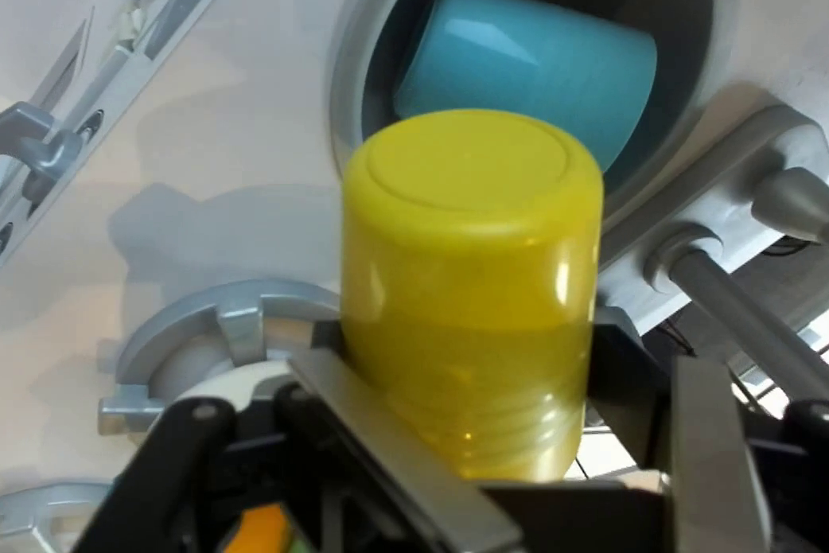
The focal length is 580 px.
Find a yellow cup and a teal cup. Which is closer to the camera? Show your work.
Yellow cup: at (472, 243), depth ~ 11.0 cm
Teal cup: at (531, 72), depth ~ 21.0 cm
Comparison: 11.0 < 21.0
Closer to the camera: yellow cup
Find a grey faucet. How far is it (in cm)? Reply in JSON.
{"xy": [714, 188], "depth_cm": 26.0}
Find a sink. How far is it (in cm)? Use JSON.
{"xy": [356, 68], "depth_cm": 19.5}
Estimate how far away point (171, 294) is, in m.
0.237
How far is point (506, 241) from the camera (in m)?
0.110
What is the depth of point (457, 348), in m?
0.121
